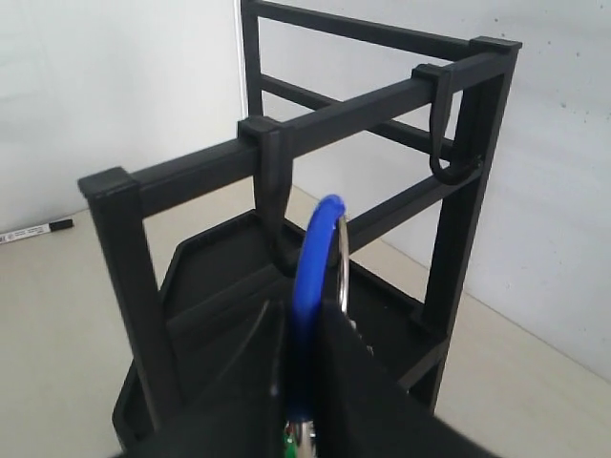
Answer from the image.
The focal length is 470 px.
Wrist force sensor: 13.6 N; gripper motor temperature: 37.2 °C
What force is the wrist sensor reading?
13.6 N
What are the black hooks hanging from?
The rack's top front bar
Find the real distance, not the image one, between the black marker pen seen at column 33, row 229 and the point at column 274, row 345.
85.6 centimeters
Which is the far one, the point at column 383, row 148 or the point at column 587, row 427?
the point at column 383, row 148
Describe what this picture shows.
A gripper holds a curved blue and silver object in front of a black rack with hooks, standing on a pale surface near white walls.
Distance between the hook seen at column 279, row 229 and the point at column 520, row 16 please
43.7 centimeters
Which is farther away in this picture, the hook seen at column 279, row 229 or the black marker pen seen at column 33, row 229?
the black marker pen
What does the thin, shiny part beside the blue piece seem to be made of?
It seems to be made of metal.
